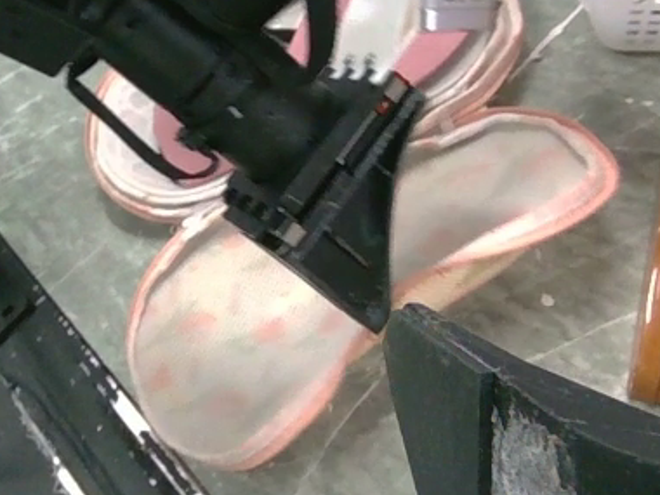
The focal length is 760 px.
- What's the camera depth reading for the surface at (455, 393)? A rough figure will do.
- Roughly 11 centimetres.
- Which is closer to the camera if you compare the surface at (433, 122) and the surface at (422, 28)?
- Closer: the surface at (422, 28)
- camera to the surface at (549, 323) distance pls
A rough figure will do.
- It's 46 centimetres away.
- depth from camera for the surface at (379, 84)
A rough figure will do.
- It's about 34 centimetres away.
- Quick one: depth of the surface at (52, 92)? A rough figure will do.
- Around 63 centimetres.
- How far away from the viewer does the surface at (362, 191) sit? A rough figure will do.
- About 34 centimetres.
